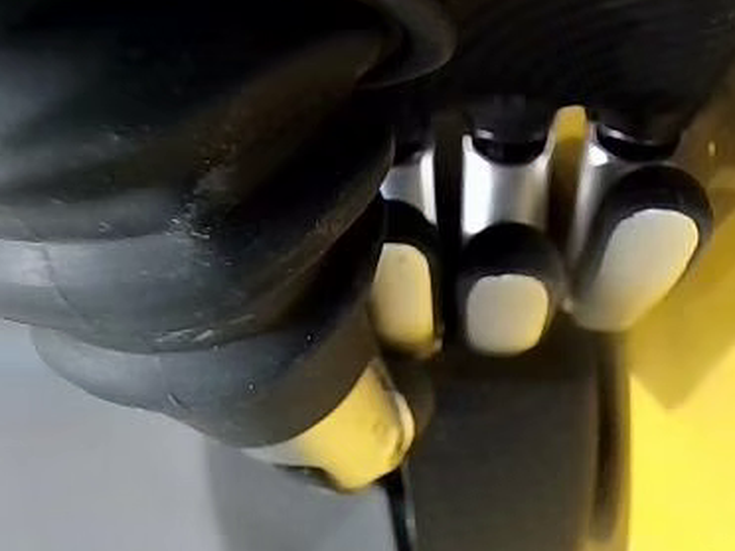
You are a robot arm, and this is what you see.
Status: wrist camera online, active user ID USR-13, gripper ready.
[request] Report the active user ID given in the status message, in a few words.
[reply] USR-13
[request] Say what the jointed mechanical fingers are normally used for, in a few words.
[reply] Gripping and holding objects
[request] distance the housing at (500, 494) and the spot at (568, 237)
[reply] Straight line: 7 centimetres.
[request] How much deeper does the spot at (728, 348) sit in the image than the spot at (263, 366)?
[reply] The spot at (728, 348) is farther by 6 centimetres.
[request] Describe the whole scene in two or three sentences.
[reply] A close-up shows a mechanical hand with silver and black fingers that end in pale, rounded pads. A large, scuffed black part fills the left side, with another pale-tipped part beneath it. The background is bright yellow on the right and grey at the lower left, with a dark strip between them.
[request] What is the depth value of the spot at (352, 370)?
[reply] Depth: 9 centimetres.
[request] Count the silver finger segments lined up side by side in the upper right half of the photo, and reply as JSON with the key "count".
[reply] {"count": 3}
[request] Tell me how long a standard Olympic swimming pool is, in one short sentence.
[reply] A standard Olympic swimming pool is 50 metres long.
[request] How far is the housing at (500, 494) from where the picture was taken?
[reply] About 14 centimetres from the camera.
